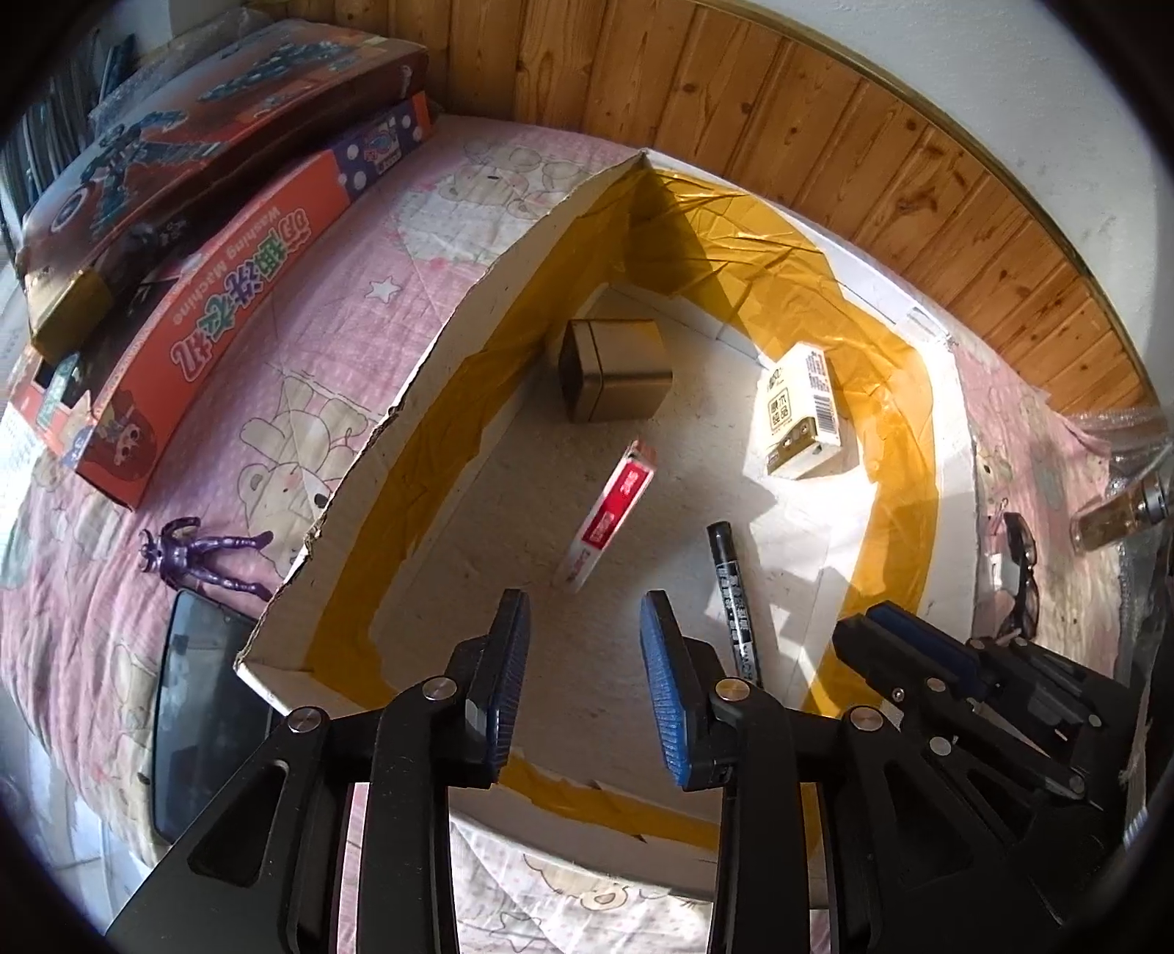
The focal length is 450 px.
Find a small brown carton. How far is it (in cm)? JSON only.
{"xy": [613, 366], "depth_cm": 23.0}
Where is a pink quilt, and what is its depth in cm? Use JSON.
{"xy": [309, 315], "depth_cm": 26.8}
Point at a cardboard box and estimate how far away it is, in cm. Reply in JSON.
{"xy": [441, 351], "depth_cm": 14.0}
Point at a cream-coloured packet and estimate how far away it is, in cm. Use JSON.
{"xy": [800, 410], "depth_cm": 24.6}
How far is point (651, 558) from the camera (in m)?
0.243
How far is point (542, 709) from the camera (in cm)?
20.4
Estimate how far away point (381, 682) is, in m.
0.175
